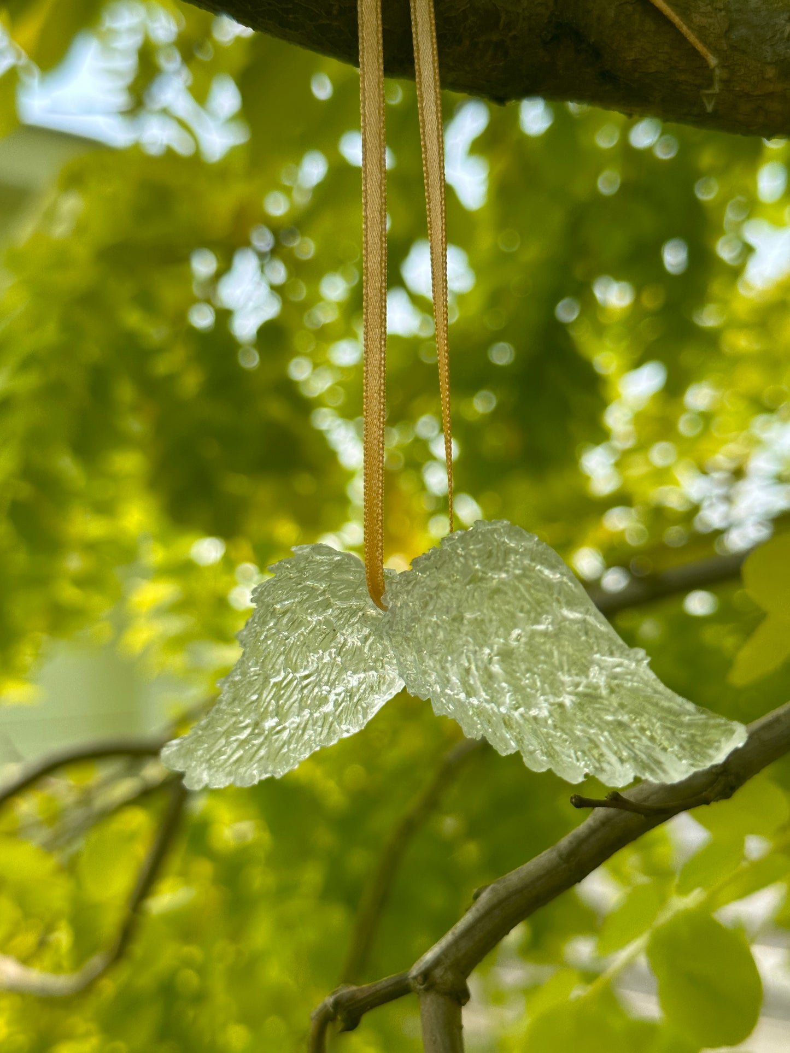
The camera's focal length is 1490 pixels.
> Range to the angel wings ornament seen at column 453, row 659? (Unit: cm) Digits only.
19.8
